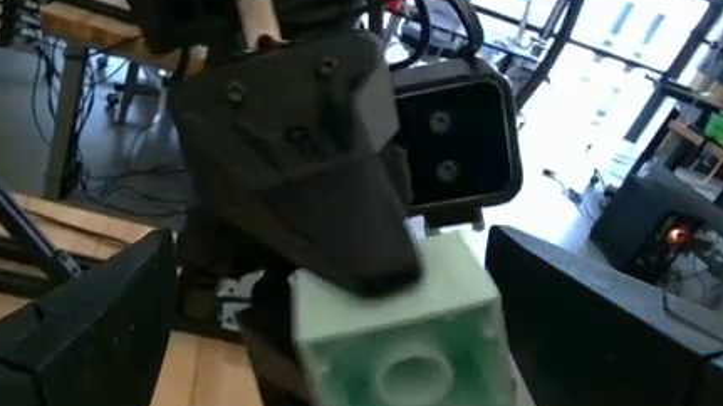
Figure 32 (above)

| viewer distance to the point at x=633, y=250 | 11.6 ft |
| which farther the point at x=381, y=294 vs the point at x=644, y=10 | the point at x=644, y=10 |
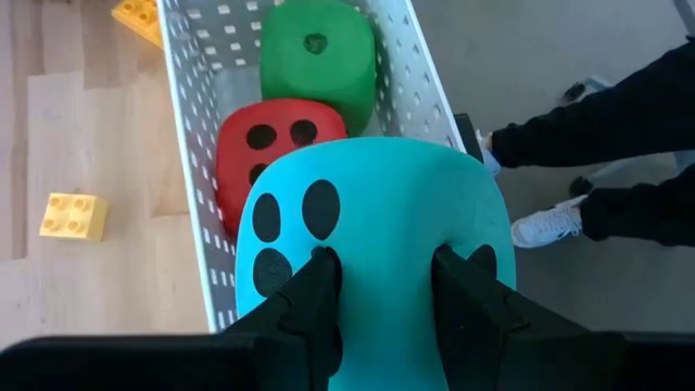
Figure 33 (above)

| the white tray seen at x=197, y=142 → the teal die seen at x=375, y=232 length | 0.5 ft |
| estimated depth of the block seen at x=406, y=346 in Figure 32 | 0.3 ft |
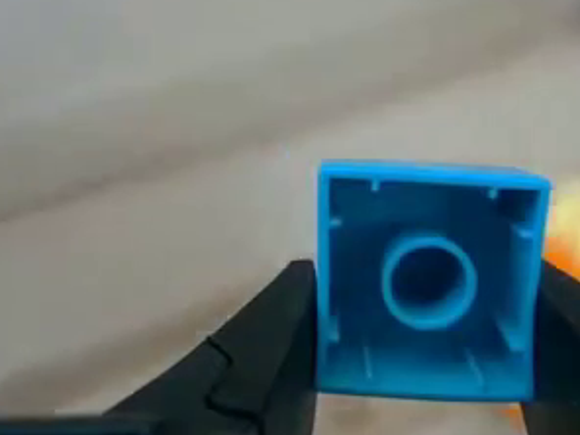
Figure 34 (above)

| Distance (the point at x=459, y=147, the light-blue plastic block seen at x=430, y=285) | 0.6 ft |
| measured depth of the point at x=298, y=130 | 0.9 ft |
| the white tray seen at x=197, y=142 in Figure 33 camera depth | 0.6 ft |
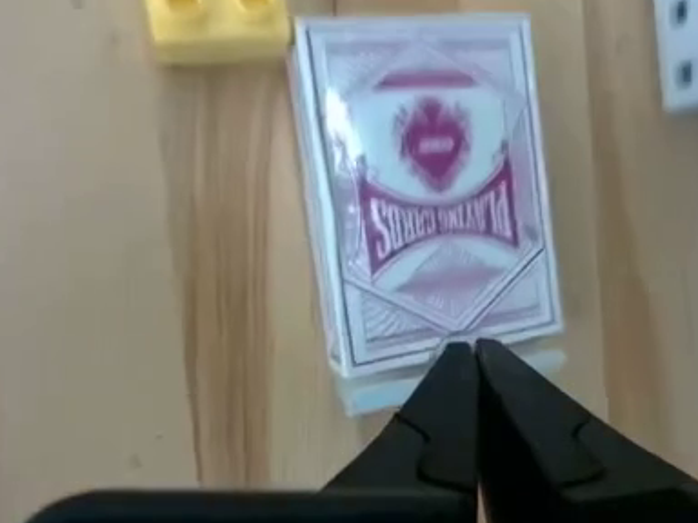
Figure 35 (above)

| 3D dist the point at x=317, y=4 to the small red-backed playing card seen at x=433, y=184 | 0.2 ft |
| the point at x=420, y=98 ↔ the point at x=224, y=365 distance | 0.3 ft |
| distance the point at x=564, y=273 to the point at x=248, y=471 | 0.4 ft |
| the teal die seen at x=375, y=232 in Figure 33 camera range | 0.3 ft |
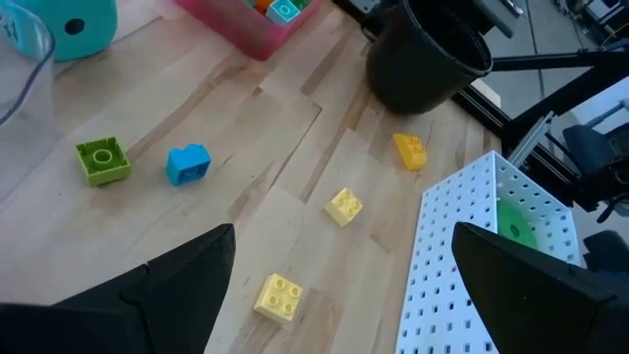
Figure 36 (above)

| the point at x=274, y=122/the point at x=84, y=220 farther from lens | the point at x=274, y=122 |
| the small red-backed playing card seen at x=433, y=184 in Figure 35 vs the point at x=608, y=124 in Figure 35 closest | the small red-backed playing card seen at x=433, y=184 in Figure 35 |
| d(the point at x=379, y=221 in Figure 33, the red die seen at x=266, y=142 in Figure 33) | 0.5 ft |
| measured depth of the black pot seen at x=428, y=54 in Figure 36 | 1.4 ft |
